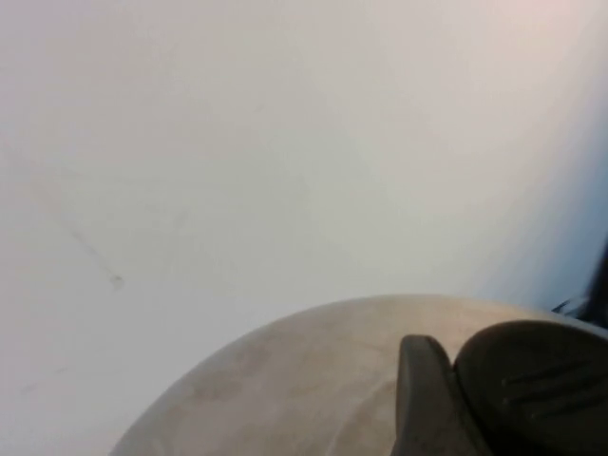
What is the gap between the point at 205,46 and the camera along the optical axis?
389 mm

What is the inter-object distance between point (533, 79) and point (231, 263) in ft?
1.295

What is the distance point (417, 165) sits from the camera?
0.579 meters

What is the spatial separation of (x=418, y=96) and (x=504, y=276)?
366mm

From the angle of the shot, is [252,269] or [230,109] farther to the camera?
[252,269]

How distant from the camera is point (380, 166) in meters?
0.548

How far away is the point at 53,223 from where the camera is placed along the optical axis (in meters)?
0.377

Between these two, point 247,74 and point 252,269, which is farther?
point 252,269

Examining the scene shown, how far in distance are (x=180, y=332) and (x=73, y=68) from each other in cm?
23.1

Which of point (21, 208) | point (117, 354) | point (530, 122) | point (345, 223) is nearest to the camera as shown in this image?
point (21, 208)

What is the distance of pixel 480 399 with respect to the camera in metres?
0.092

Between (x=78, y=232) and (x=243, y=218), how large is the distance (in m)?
0.136

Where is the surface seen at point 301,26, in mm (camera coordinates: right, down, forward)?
(1, -155, 427)

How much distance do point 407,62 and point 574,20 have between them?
25.1cm

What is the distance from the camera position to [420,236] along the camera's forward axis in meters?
0.635

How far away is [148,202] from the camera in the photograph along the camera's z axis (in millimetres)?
417

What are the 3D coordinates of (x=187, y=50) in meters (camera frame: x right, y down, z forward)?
(-0.075, -0.123, 0.383)

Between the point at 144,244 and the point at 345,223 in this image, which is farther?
the point at 345,223

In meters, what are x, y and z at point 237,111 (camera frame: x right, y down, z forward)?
(-0.047, -0.092, 0.428)

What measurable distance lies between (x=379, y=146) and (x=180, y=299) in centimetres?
22.8

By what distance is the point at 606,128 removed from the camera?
79.2cm

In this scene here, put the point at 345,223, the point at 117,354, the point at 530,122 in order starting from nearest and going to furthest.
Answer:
the point at 117,354, the point at 345,223, the point at 530,122

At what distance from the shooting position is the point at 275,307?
546mm
